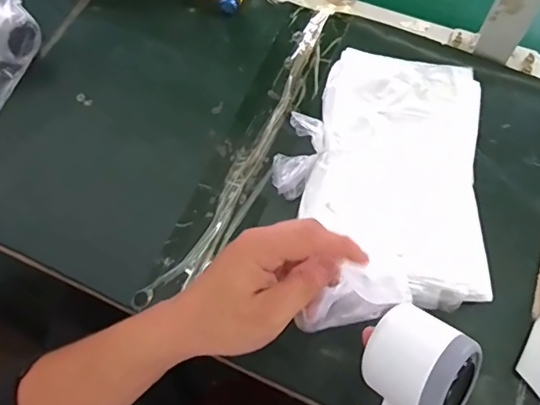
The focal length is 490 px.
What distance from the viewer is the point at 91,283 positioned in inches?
18.96

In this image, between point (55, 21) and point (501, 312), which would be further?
point (55, 21)

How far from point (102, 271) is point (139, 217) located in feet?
0.204

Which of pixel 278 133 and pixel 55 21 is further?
pixel 55 21

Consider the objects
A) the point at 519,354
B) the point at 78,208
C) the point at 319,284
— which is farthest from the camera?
the point at 78,208

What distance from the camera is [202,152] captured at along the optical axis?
53.9 centimetres

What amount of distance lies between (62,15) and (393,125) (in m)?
0.463

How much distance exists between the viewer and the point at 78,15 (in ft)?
2.006

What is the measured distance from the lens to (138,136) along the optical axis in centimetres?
55.0

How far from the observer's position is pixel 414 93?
46.9cm

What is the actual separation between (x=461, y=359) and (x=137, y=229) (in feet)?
1.083

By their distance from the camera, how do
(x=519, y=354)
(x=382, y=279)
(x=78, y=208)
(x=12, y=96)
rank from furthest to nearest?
(x=12, y=96) → (x=78, y=208) → (x=519, y=354) → (x=382, y=279)

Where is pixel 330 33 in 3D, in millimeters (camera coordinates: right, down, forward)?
(73, -205, 564)

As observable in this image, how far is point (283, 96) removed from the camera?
544mm

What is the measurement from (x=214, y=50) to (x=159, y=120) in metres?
0.111

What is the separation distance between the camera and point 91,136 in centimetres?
55.2

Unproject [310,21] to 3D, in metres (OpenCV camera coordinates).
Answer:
(0.050, -0.226, 0.581)

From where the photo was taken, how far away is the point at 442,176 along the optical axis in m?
0.450

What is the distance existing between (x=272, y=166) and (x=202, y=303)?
21.3 centimetres

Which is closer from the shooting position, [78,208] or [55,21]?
[78,208]

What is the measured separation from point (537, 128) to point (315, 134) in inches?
9.92

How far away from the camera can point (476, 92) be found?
1.544 feet

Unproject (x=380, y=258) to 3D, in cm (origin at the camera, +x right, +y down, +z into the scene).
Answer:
(8.9, 4.2, 39.5)
